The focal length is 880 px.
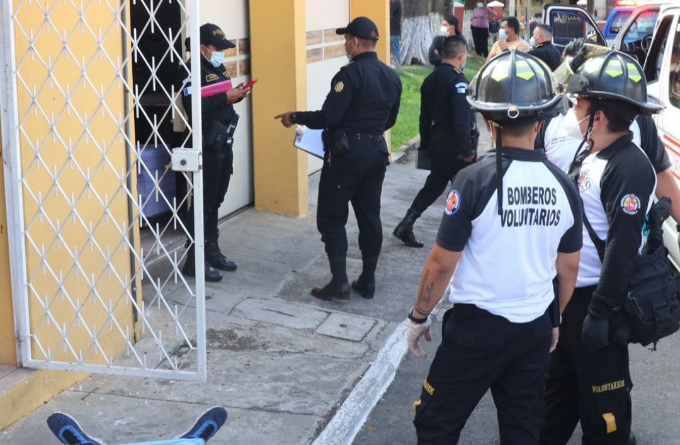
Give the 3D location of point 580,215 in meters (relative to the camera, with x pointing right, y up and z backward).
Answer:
(0.87, 0.03, -3.20)

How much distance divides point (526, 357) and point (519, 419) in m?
0.23

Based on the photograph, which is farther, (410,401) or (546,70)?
(410,401)

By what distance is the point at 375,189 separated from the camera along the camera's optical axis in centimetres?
626

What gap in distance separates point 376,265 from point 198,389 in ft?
6.96

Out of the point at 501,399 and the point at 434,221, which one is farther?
the point at 434,221

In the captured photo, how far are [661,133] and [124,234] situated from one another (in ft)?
13.5

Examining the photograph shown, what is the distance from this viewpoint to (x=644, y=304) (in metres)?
3.50

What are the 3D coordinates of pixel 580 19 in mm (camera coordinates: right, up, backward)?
(4483, 3796, -16422)

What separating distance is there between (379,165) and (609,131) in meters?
2.70

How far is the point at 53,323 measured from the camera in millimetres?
4480

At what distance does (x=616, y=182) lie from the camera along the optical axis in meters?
3.44

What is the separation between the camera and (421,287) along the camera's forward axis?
3258 mm

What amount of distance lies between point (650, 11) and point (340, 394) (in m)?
6.89

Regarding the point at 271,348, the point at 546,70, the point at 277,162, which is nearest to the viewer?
the point at 546,70

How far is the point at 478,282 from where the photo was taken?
311 centimetres

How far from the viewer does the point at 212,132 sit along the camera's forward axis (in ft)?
20.1

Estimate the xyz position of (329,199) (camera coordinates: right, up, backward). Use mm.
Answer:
(-72, 157, -6113)

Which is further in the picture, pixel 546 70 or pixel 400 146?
pixel 400 146

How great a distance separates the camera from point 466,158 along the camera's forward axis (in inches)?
290

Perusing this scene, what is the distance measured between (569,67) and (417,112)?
31.4ft

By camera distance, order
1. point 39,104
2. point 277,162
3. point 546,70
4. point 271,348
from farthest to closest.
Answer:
point 277,162 → point 271,348 → point 39,104 → point 546,70

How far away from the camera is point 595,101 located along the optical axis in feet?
11.7
